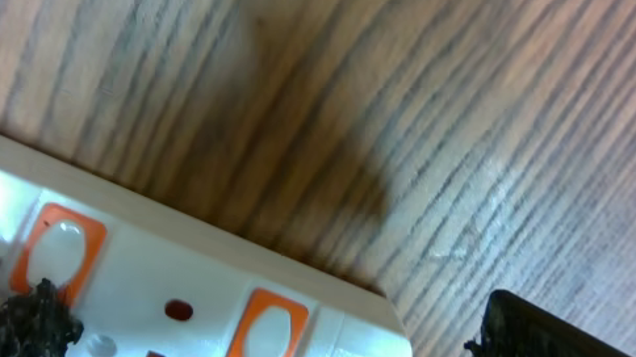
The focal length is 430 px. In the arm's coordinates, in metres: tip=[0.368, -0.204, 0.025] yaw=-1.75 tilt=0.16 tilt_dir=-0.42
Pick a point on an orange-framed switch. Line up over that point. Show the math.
Orange-framed switch: pixel (58, 247)
Going straight down, the gripper lands at: (275, 280)
Gap right in the picture: about -0.052 m
Gap up in the picture: about 0.011 m
Picture right, in the arm's axes = (cos(yaw), sin(yaw)) = (cos(-1.75), sin(-1.75)) = (-0.178, -0.984)
Picture up, in the arm's axes = (-sin(yaw), cos(yaw)) = (0.984, -0.178)
Move = gap right * picture right + gap up * picture up = -0.052 * (-0.178, -0.984) + 0.011 * (0.984, -0.178) = (0.020, 0.049) m
Goal = tip + move = (0.368, -0.204) + (0.020, 0.049) = (0.388, -0.155) m
Distance to move = sqrt(0.020^2 + 0.049^2) = 0.053 m
Lined up to begin with (within 0.02 m)? 0.053 >= 0.02, so no
